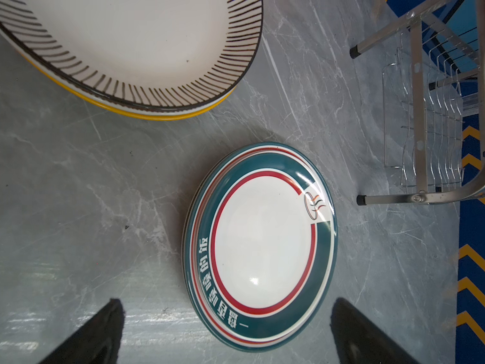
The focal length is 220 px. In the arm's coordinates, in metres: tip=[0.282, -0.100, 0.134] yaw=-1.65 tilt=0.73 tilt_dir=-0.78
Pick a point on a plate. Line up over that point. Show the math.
Plate: pixel (261, 231)
Spot straight below the gripper: (165, 255)
Gap right in the image ≈ 0.099 m
Gap up in the image ≈ 0.017 m
Image right, in the arm's axes = (cos(yaw), sin(yaw)) = (cos(-1.65), sin(-1.65)) = (-0.079, -0.997)
Image up, in the arm's axes = (-sin(yaw), cos(yaw)) = (0.997, -0.079)
Move = gap right × image right + gap up × image up = 0.099 × (-0.079, -0.997) + 0.017 × (0.997, -0.079) = (0.009, -0.100) m
Goal = tip + move = (0.282, -0.100) + (0.009, -0.100) = (0.291, -0.200) m
Distance to move = √(0.009² + (-0.100)²) = 0.100 m
Lined up to begin with (within 0.02 m)? 0.100 ≥ 0.02, so no
